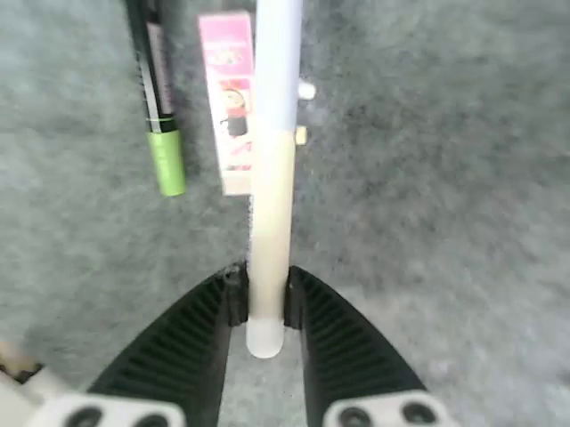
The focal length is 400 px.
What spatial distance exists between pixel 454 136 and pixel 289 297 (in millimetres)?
85

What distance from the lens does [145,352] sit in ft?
0.291

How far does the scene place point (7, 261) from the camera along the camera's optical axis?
0.614 feet

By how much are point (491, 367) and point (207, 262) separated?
0.495 ft

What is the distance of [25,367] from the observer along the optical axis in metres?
0.214

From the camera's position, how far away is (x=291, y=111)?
0.116 metres

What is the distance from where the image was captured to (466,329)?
193 mm

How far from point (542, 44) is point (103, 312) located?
0.696 ft

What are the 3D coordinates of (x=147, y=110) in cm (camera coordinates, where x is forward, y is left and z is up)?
(14.3, 5.2, 3.7)

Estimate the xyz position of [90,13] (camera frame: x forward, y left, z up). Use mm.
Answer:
(137, 70, 68)

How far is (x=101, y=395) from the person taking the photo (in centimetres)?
7.6

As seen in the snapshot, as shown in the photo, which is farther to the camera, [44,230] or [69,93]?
[44,230]

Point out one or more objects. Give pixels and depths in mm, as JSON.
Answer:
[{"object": "white pen", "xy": [272, 160], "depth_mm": 117}]

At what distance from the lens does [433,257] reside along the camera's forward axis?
6.90 inches

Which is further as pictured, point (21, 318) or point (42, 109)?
point (21, 318)

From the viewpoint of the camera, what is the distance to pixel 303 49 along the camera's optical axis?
0.137 metres

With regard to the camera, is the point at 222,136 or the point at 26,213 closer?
the point at 222,136

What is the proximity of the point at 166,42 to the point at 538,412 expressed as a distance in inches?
9.98
